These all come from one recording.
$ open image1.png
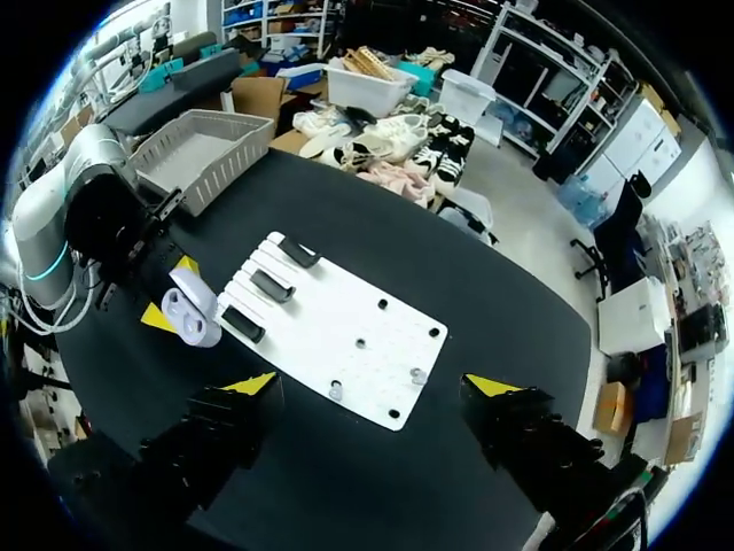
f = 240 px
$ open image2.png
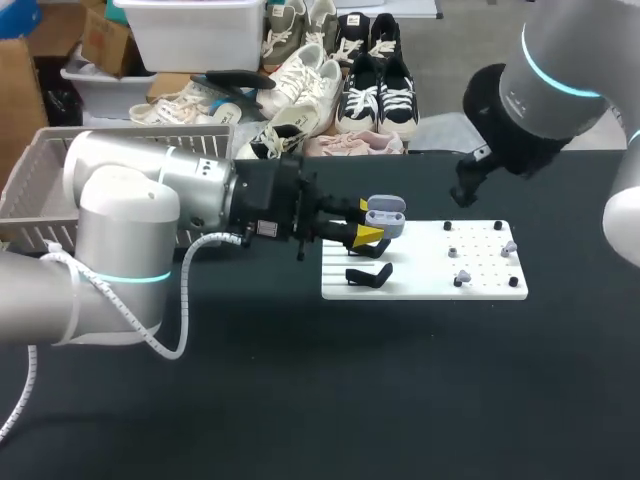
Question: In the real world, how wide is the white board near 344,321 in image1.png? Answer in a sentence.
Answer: I'd say 160 mm.

